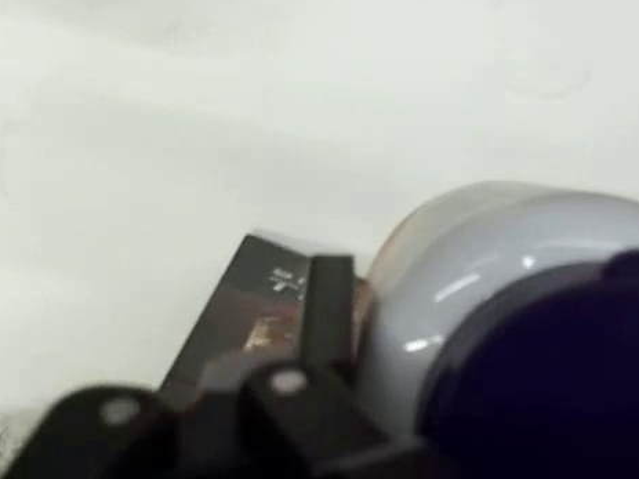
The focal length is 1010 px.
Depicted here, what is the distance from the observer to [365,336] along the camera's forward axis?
5.94 inches

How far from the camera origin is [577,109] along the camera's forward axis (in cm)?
32.1

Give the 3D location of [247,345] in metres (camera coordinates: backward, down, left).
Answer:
(-0.310, 0.032, 0.021)

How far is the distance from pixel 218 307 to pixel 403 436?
0.607 ft

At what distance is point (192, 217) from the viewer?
1.166 feet

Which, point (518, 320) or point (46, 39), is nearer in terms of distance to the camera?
point (518, 320)

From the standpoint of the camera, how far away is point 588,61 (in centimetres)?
31.6

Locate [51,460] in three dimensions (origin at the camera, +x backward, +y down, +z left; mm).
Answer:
(-106, 22, 27)

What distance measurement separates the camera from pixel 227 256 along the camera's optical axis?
357 millimetres

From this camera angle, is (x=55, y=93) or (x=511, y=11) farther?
(x=55, y=93)

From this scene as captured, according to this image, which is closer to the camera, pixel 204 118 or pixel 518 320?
pixel 518 320

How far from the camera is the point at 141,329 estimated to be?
372 mm

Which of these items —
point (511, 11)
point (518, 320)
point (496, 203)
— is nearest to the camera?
point (518, 320)

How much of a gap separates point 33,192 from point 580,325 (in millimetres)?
271

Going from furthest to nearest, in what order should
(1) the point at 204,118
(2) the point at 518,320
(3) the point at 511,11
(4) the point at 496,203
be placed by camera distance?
1. (1) the point at 204,118
2. (3) the point at 511,11
3. (4) the point at 496,203
4. (2) the point at 518,320

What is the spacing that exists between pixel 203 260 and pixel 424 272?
21.7cm

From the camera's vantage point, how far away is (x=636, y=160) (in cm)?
32.3

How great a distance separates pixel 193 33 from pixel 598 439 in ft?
0.79

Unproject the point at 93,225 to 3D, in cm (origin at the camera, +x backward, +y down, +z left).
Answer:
(-36.3, -0.5, 8.0)

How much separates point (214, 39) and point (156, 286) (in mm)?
91

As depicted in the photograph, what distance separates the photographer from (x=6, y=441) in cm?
38.8

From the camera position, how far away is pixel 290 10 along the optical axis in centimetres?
32.8

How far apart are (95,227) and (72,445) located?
0.859 feet
